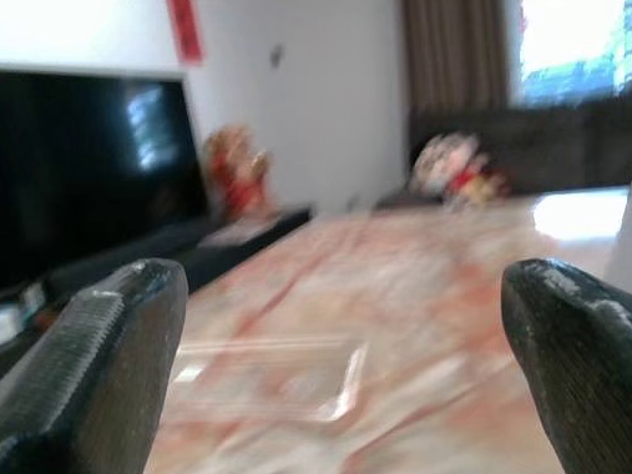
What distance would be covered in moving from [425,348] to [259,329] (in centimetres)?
17.7

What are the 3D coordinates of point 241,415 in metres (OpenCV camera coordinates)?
(-0.054, 0.126, 0.354)

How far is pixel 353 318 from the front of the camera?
0.492 m

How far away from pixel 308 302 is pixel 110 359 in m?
0.504

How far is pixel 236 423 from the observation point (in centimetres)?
34.6

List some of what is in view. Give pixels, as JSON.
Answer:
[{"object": "clear plastic tray", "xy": [268, 377]}]

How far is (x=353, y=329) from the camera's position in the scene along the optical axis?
468 millimetres

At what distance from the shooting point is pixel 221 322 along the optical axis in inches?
21.59

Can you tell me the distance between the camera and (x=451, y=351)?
0.396 meters

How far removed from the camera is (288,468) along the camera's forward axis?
0.960 ft

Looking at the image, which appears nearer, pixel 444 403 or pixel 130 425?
pixel 130 425

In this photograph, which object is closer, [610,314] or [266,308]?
[610,314]

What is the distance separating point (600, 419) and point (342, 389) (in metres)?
0.308

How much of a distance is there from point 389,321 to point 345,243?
1.106ft

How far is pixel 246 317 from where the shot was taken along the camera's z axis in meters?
0.548

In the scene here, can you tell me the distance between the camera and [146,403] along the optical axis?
0.077 m

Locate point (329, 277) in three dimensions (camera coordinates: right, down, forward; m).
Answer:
(0.014, 0.051, 0.640)

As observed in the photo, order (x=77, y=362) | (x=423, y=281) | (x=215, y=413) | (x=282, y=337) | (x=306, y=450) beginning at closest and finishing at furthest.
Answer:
1. (x=77, y=362)
2. (x=306, y=450)
3. (x=215, y=413)
4. (x=282, y=337)
5. (x=423, y=281)
